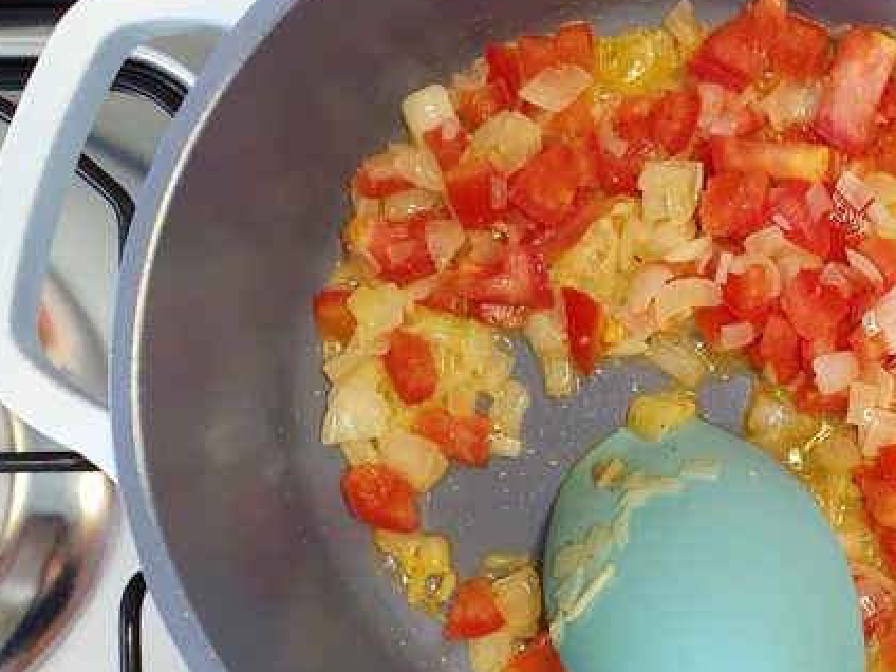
> I'm curious how wide the diced tomato at (856,87) is. In mm, please. Tell me briefly.
The diced tomato at (856,87) is approximately 14 mm in width.
> What's the real length of the diced tomato at (856,87), longest dimension in mm? Tell me briefly.
At full length, the diced tomato at (856,87) measures close to 31 mm.
> The diced tomato at (856,87) is how far from the camera in mm? Tell me briefly.
The diced tomato at (856,87) appears at a camera distance of 523 mm.
